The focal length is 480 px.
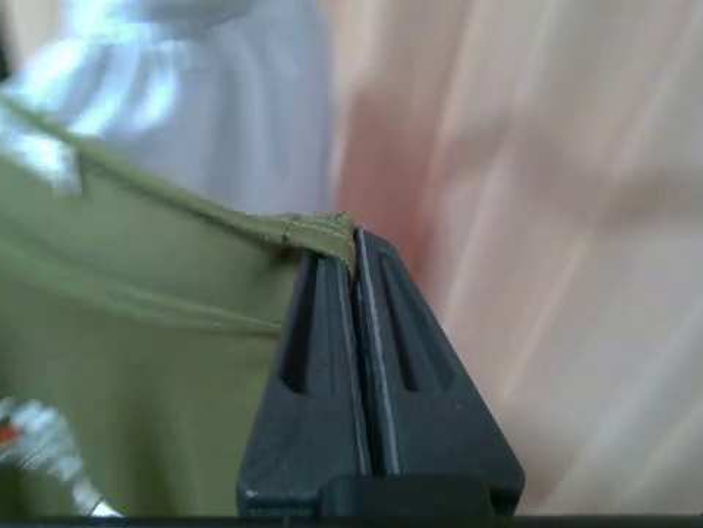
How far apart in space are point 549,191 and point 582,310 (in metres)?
0.138

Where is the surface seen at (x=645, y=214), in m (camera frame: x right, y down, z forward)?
(0.267, -0.045, 0.454)

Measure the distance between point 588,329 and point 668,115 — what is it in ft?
0.749

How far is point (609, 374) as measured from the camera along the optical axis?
54.3 cm

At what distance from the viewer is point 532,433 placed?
0.632 meters

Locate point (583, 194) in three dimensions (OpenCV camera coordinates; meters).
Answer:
(0.218, -0.066, 0.466)

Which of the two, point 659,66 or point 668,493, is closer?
point 659,66

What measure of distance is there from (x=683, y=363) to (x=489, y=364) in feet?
0.639

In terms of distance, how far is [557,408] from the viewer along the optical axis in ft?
1.955

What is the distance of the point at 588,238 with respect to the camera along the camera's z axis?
485 mm

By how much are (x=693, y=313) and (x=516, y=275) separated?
160 millimetres

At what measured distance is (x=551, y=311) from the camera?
21.25 inches

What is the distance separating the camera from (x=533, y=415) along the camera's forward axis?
0.617 metres

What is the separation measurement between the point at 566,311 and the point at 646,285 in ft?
0.263

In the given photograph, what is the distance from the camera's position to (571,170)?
0.461m

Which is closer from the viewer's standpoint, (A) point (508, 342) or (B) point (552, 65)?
(B) point (552, 65)

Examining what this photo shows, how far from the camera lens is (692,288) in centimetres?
46.5

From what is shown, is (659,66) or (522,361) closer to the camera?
(659,66)

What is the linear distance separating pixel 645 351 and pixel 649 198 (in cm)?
16.6

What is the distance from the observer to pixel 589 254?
1.617 ft

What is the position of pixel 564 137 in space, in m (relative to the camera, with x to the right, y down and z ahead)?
(0.193, -0.116, 0.449)
